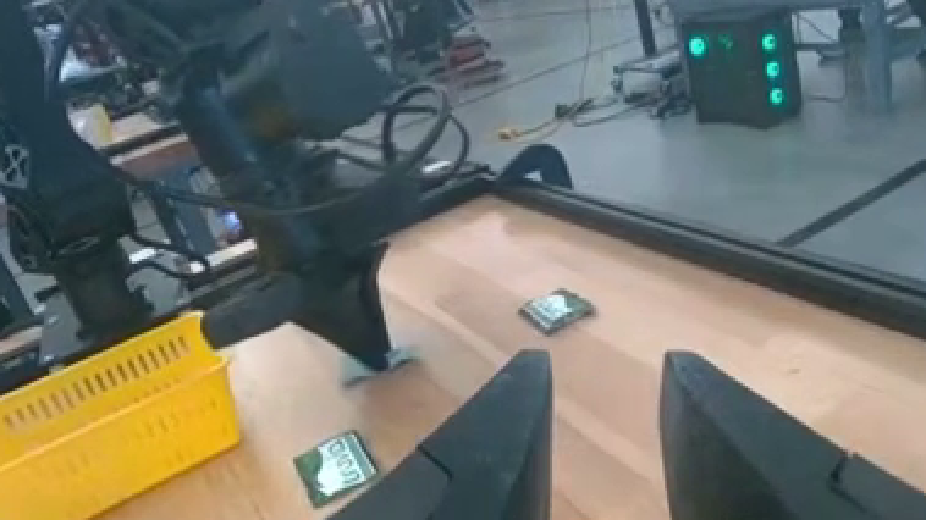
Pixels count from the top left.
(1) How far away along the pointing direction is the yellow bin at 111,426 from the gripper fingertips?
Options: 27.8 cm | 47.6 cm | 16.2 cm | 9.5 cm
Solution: 27.8 cm
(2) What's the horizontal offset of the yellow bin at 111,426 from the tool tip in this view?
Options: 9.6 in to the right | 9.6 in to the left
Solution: 9.6 in to the left
